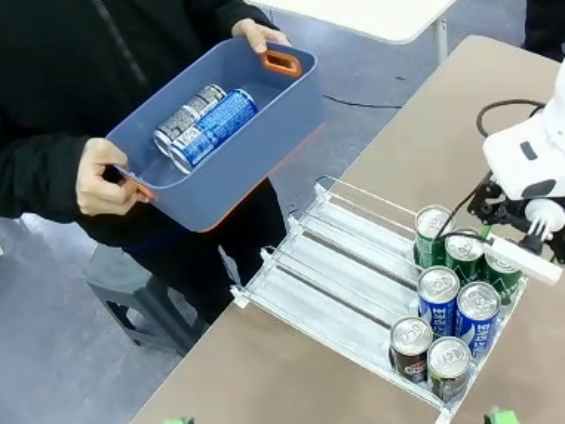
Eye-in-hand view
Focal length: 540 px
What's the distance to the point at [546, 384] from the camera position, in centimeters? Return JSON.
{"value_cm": 63.8}
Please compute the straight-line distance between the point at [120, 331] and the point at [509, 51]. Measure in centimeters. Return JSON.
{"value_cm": 162.6}
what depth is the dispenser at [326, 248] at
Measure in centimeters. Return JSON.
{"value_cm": 85.2}
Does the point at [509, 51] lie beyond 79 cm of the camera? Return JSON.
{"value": true}
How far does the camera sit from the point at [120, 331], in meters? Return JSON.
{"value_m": 1.933}
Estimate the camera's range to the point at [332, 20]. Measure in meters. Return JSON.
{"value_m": 1.240}
